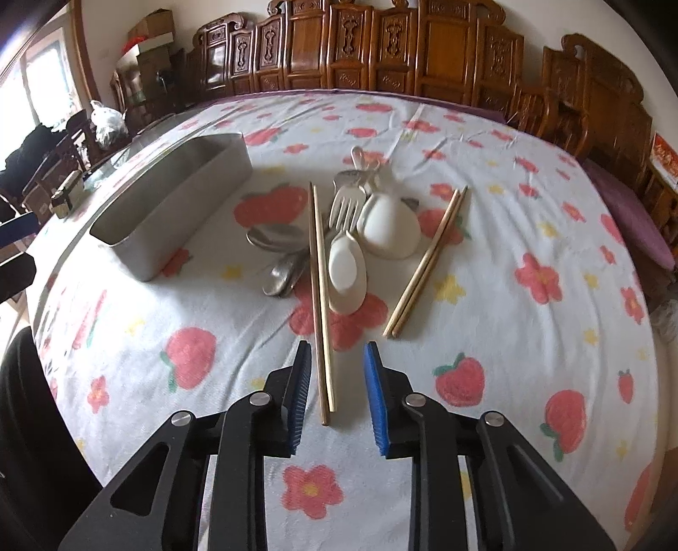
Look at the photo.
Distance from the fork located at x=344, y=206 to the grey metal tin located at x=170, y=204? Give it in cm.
I'd say 16.2 centimetres.
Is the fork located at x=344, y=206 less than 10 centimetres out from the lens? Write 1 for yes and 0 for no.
0
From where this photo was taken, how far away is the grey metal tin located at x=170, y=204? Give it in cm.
Somewhere near 19.8 centimetres.
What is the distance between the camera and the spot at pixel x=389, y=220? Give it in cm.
Somewhere near 19.8 centimetres.
